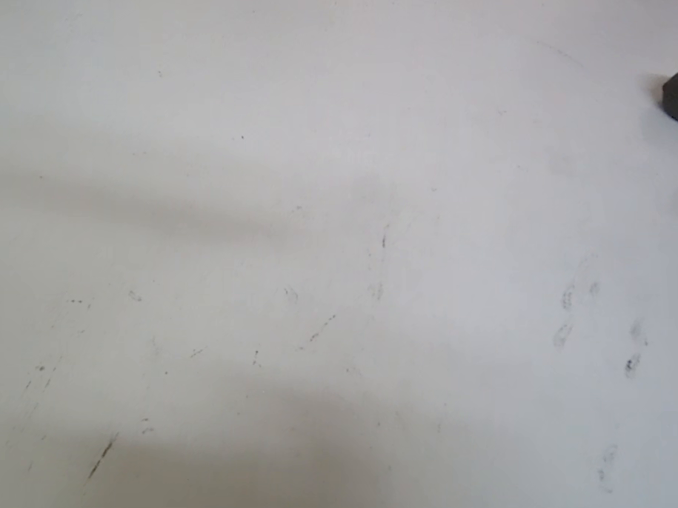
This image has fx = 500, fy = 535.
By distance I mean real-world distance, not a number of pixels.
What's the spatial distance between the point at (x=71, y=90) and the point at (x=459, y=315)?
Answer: roughly 8 in
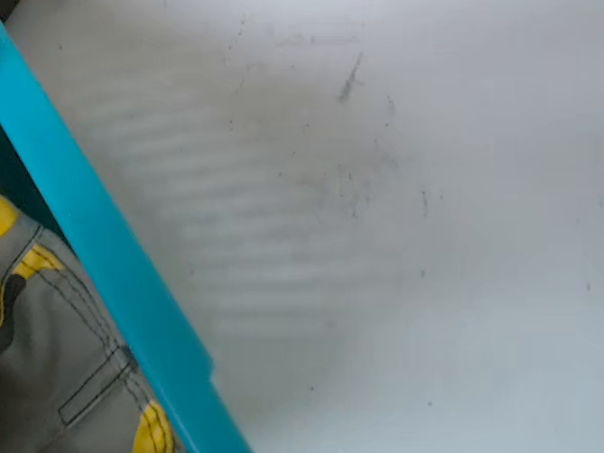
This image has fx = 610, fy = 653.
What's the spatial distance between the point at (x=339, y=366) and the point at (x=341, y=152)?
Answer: roughly 3 in
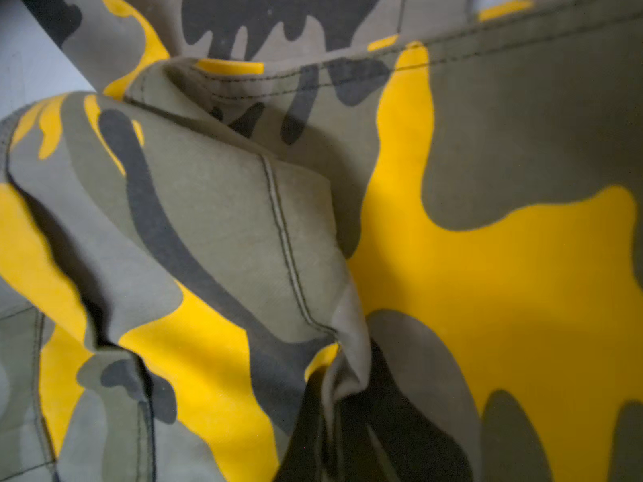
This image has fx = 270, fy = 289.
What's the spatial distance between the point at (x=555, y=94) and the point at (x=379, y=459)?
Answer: roughly 4 in
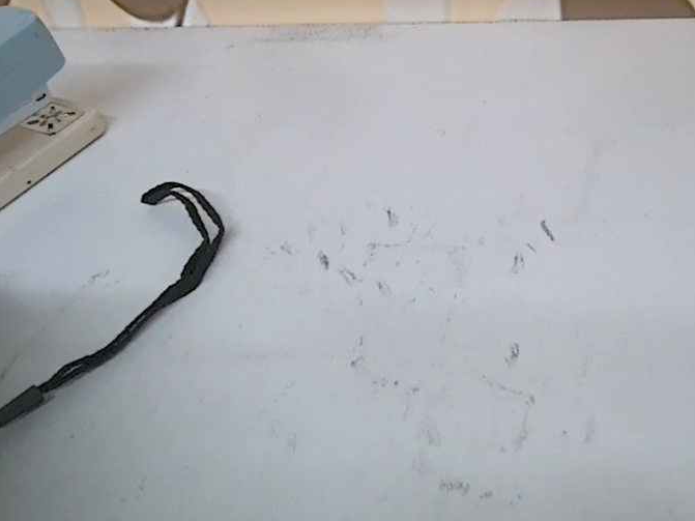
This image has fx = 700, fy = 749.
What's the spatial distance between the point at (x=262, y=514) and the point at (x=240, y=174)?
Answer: roughly 7 in
